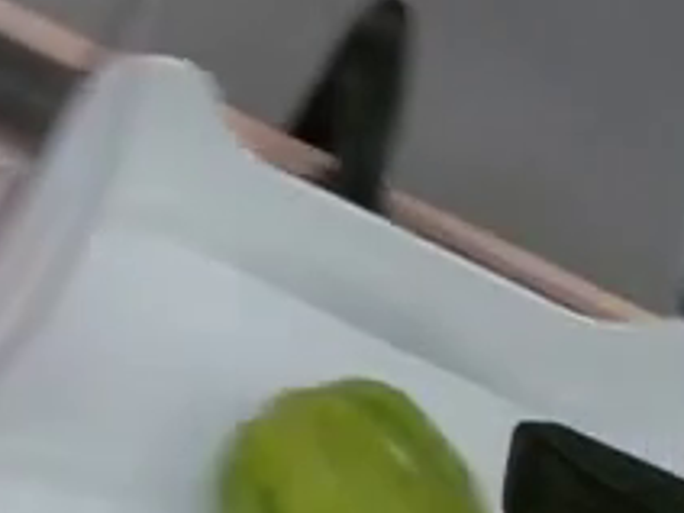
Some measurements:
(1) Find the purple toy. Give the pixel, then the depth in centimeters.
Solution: No purple toy in this image
(2) 70 cm: is the white bin at <114, 385> farther than that from the camera? Yes or no?
Solution: No
